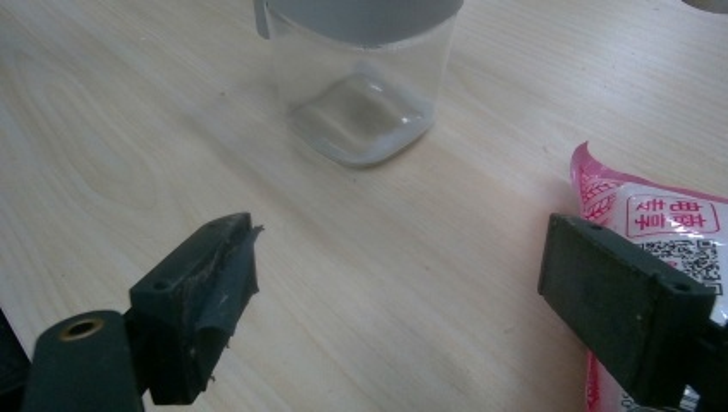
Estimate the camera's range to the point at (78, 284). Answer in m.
~0.149m.
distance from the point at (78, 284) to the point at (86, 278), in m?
~0.003m.
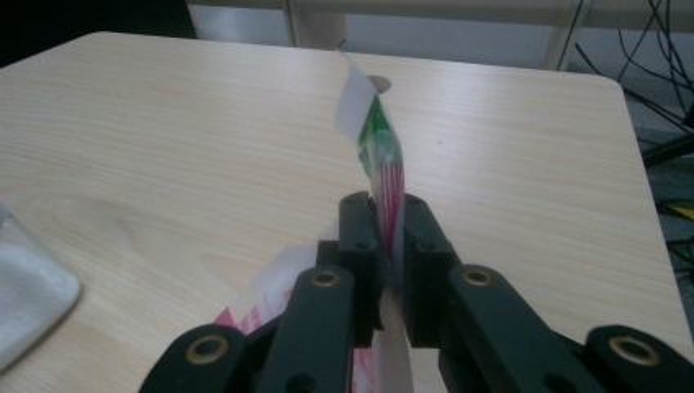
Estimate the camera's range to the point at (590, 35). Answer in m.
~1.556m.
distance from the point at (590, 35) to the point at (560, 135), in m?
~1.661m.
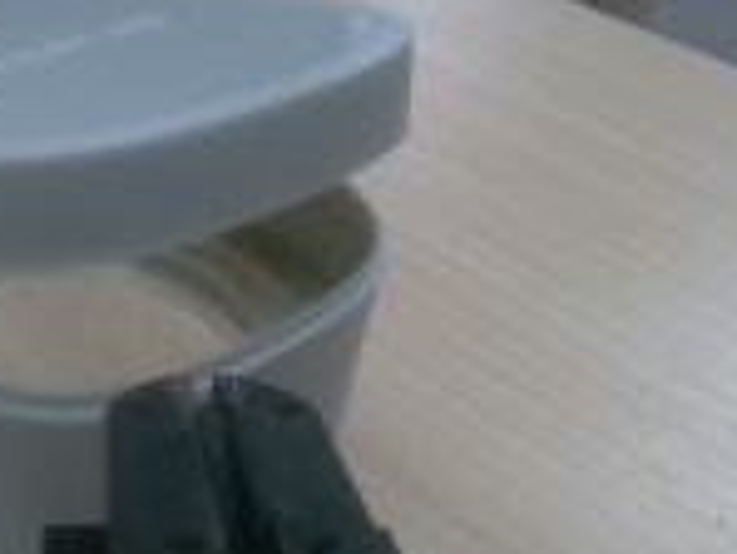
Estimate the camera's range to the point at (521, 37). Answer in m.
~0.518m.
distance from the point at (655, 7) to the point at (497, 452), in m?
~2.210m.
